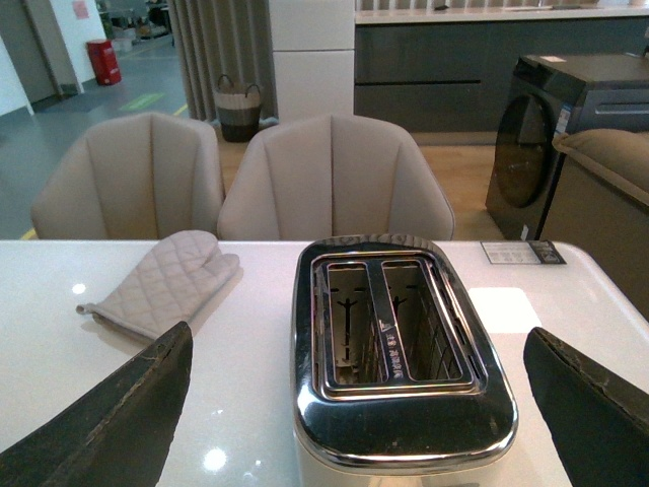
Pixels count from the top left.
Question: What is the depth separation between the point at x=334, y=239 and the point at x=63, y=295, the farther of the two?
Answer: About 22.1 cm.

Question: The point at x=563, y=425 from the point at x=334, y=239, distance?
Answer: About 35.0 cm.

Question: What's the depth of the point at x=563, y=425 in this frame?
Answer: About 8.6 cm.

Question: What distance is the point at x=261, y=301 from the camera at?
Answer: About 63.9 cm.

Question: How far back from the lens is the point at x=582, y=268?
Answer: About 70.2 cm.

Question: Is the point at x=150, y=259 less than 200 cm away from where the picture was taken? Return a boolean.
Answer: True

